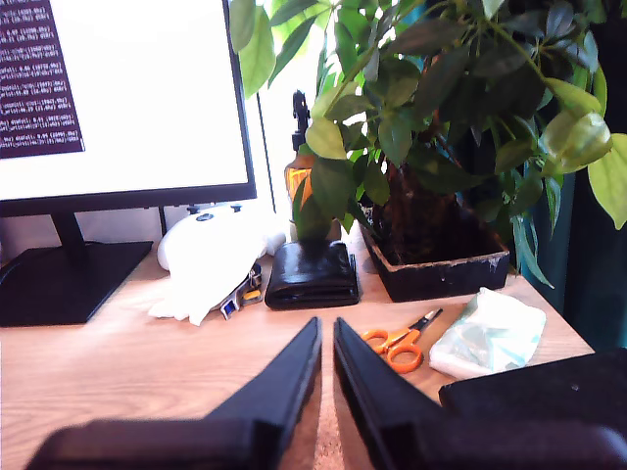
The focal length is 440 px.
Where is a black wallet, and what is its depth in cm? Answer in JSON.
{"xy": [314, 274], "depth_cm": 45.5}
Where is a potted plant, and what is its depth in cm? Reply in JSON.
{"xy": [500, 75], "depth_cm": 34.7}
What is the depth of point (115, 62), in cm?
39.5
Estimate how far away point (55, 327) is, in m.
0.459
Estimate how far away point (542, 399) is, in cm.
27.9
